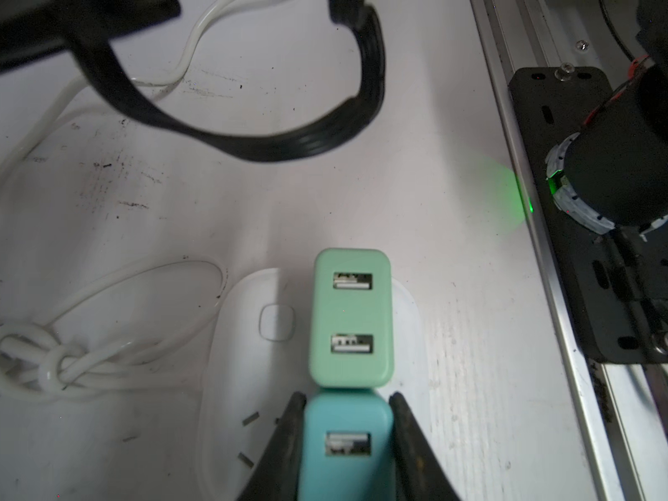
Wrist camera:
**Let me know whether point <428, 305> is farther from the camera than 9 inches.
1: Yes 2: No**
2

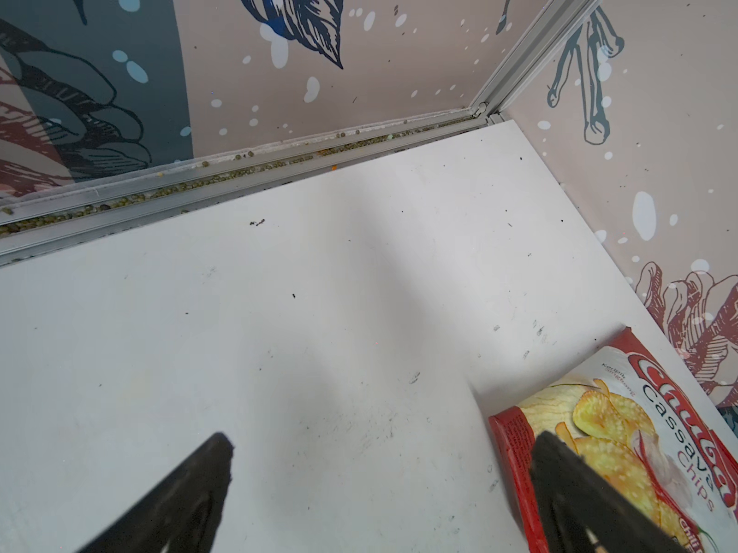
**Let me know whether point <511, 314> is farther from the camera than 20 inches.
1: No 2: Yes**
1

